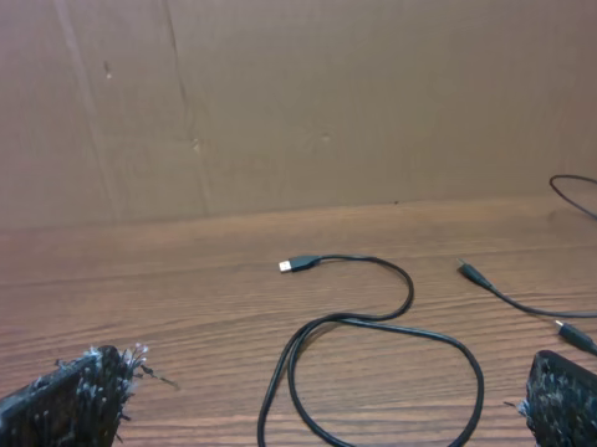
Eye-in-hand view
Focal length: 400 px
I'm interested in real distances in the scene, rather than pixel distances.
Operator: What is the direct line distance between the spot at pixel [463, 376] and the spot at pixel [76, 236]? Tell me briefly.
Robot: Around 0.58 m, point to point.
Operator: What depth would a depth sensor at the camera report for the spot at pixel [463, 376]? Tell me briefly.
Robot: 0.31 m or so.
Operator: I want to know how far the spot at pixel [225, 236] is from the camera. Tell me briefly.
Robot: About 0.58 m.
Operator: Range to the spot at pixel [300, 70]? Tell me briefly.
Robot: Somewhere near 0.55 m.
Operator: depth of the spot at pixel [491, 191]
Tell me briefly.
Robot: 0.61 m, roughly.
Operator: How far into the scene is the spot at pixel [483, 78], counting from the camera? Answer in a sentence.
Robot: It's roughly 0.54 m from the lens.
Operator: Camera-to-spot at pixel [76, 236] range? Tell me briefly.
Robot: Roughly 0.64 m from the viewpoint.
